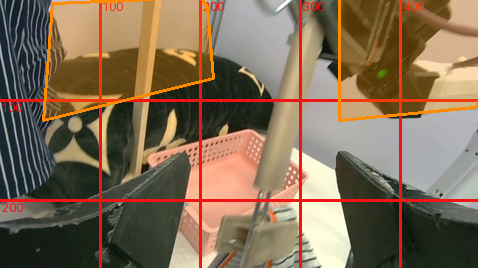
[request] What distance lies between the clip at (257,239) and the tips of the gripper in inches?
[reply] 1.8
